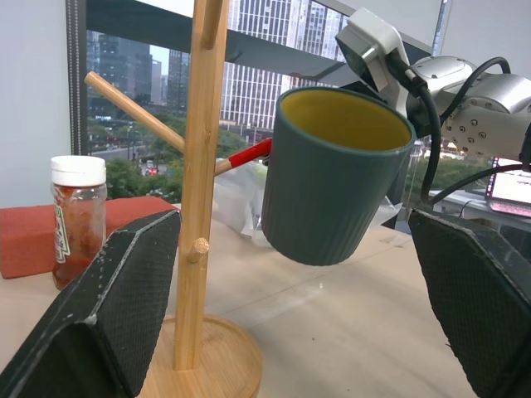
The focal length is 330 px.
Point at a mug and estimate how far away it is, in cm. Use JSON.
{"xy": [345, 182], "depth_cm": 17.8}
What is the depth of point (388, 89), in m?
0.244
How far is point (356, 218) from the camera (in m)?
0.196
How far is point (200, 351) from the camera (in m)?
0.262
